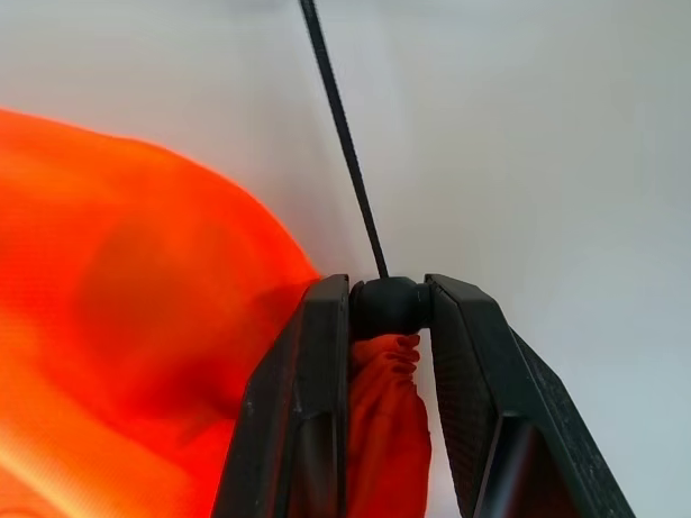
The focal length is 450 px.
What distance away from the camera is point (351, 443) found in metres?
0.08

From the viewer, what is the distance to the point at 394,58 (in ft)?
0.36

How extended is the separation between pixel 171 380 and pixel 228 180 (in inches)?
1.71

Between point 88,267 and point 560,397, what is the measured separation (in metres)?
0.08

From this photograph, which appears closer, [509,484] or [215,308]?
[509,484]

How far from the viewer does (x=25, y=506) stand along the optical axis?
0.08m

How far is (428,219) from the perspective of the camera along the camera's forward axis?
10.7 centimetres

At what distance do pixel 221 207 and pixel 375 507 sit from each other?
0.07 m

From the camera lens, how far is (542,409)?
0.06m

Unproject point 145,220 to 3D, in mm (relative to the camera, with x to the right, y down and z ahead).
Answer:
(-41, -8, 91)

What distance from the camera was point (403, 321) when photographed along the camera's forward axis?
91mm

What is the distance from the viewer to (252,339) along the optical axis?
92mm

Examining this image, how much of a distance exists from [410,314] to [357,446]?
28 millimetres

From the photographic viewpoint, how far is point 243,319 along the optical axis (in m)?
0.09

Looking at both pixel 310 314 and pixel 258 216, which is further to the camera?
pixel 258 216

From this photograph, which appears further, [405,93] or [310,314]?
[405,93]

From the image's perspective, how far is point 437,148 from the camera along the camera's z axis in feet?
0.35

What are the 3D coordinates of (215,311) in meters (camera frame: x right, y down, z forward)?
(-0.026, 0.011, 0.090)

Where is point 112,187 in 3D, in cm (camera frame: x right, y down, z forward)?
(-4.8, -1.5, 9.2)
